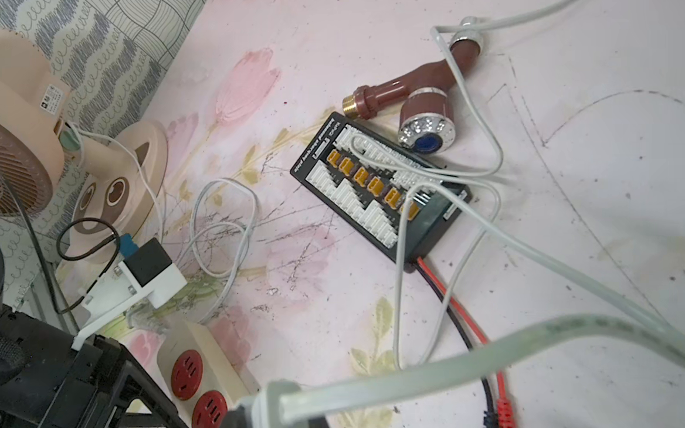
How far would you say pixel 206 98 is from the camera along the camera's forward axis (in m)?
0.53

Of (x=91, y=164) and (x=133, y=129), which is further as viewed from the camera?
(x=133, y=129)

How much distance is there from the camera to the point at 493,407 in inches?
9.34

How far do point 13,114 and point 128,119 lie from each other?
327 mm

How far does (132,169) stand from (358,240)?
37.7 cm

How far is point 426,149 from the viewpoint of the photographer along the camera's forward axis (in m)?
0.30

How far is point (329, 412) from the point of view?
0.08 meters

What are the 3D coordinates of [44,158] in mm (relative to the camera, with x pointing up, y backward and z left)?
(58, -386, 332)

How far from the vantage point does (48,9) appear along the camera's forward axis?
52.7 cm

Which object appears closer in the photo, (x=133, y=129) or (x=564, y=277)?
(x=564, y=277)

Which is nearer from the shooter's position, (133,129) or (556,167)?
(556,167)

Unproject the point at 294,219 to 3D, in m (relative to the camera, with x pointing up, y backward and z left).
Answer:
(-0.004, -0.362, 0.046)

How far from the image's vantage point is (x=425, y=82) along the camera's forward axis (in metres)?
0.32

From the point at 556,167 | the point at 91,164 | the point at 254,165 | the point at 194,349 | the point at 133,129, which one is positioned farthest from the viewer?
the point at 133,129

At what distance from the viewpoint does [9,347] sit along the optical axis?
223mm

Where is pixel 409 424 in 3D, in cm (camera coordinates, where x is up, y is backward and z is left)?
(-11.8, -25.3, -3.8)

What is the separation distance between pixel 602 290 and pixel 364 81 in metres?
0.24

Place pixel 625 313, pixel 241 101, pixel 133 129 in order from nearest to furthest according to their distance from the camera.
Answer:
1. pixel 625 313
2. pixel 241 101
3. pixel 133 129

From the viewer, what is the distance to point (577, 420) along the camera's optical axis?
0.724 ft

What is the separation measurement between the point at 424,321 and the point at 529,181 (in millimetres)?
105

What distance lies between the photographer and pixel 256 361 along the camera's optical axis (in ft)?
1.06

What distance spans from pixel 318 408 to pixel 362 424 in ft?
0.69

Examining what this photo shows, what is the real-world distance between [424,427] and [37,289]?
659 mm
